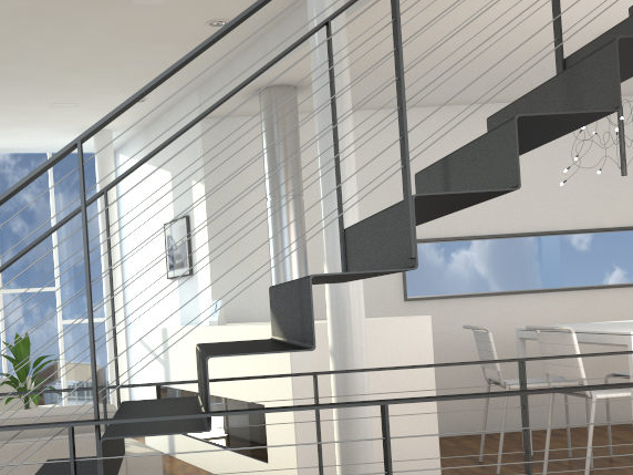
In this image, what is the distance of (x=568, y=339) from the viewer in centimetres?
451

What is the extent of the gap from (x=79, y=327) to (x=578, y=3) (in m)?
5.35

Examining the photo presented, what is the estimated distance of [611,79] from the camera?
2.38 metres

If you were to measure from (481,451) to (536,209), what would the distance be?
6.39ft

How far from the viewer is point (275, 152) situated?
5.68 m

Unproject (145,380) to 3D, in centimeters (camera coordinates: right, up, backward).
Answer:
(-121, -101, -682)

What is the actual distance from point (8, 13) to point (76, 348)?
4351 mm

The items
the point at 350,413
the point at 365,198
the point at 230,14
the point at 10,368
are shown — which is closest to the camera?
the point at 350,413

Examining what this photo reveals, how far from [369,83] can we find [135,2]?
1687mm

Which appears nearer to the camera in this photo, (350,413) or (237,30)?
(350,413)

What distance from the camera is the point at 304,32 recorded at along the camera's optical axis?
16.1 feet

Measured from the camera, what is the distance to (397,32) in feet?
7.48

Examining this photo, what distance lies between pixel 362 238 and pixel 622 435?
4010 mm

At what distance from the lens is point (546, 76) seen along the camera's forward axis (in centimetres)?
609

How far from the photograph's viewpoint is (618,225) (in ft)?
22.5

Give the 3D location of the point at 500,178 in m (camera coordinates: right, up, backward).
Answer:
(0.44, 0.14, -2.41)

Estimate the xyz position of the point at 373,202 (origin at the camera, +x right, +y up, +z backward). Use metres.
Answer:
(0.37, 0.23, -6.61)

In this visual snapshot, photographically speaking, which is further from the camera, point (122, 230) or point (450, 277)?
point (122, 230)

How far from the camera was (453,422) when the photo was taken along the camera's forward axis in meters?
6.58

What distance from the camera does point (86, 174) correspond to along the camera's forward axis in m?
8.61

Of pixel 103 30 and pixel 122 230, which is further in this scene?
pixel 122 230

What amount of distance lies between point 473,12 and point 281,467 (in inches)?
89.3

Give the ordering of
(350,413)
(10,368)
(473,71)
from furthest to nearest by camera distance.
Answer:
(10,368)
(473,71)
(350,413)
